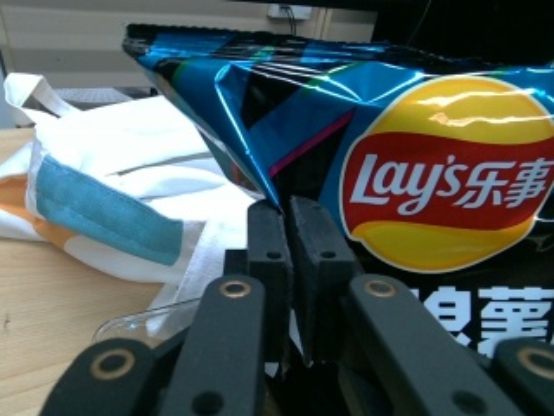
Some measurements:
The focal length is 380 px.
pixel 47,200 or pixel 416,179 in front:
pixel 416,179
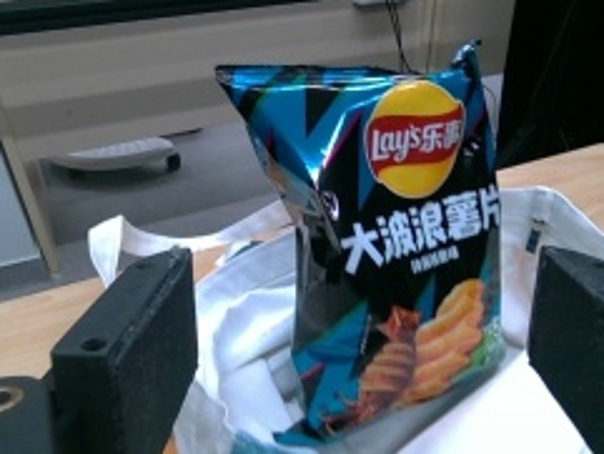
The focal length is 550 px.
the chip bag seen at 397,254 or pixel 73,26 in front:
chip bag seen at 397,254
